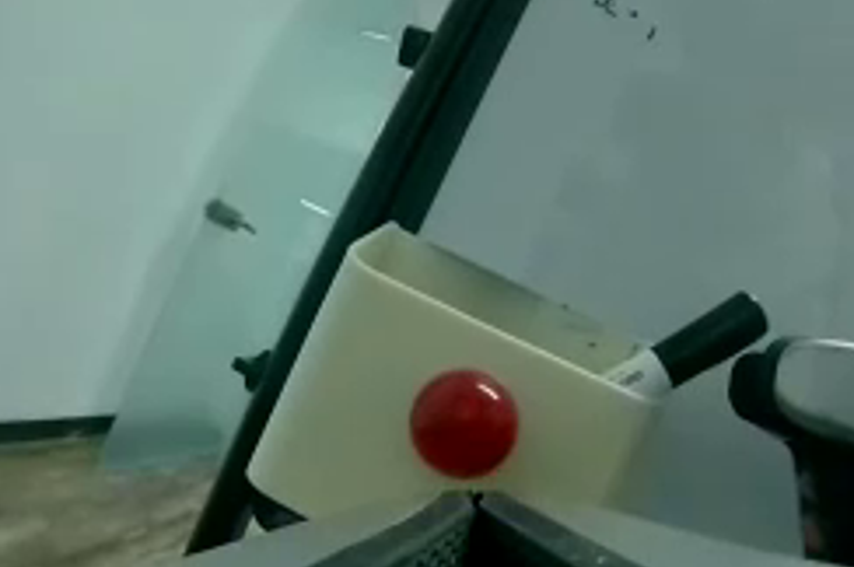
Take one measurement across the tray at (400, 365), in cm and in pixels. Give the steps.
True size ≈ 10.7 cm
Opposite edges: (303, 349), (610, 494)
Size in the image = √((610 - 303)² + (494 - 349)²) = 340 px
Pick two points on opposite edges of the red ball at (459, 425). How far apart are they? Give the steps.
True size ≈ 3.0 cm
Opposite edges: (411, 425), (519, 425)
Size in the image = 519 - 411 = 108 px
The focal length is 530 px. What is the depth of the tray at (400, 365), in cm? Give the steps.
Depth = focal length · true size / size in the image = 530 · 10.7 / 340 = 16.7 cm
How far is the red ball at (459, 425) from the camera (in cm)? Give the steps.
Depth = focal length · true size / size in the image = 530 · 3.0 / 108 = 14.7 cm
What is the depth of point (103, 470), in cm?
165.3
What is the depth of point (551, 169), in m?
0.284
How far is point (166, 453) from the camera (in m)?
1.942
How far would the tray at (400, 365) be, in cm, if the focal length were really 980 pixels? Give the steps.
Depth = focal length · true size / size in the image = 980 · 10.7 / 340 = 30.8 cm
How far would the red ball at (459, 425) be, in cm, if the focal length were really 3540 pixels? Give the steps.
Depth = focal length · true size / size in the image = 3540 · 3.0 / 108 = 98.3 cm
